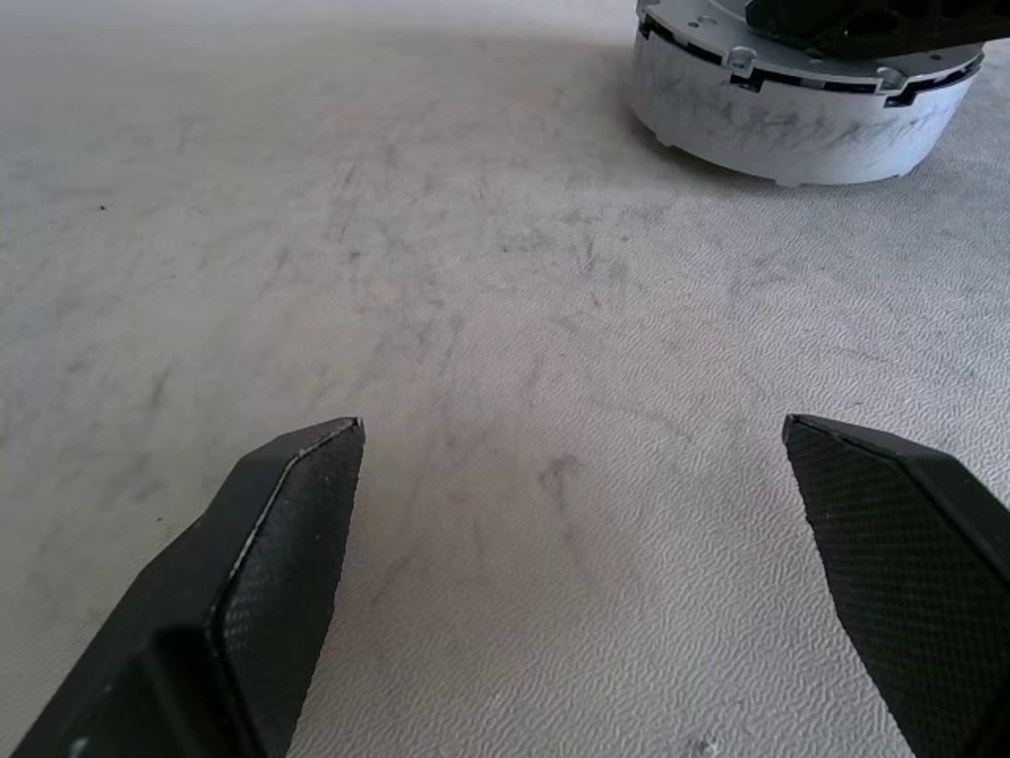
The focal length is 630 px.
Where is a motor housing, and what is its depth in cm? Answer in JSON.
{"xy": [791, 136], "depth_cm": 15.6}
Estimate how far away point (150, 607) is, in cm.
5.7
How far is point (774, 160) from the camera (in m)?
0.161
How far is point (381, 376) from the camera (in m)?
0.123
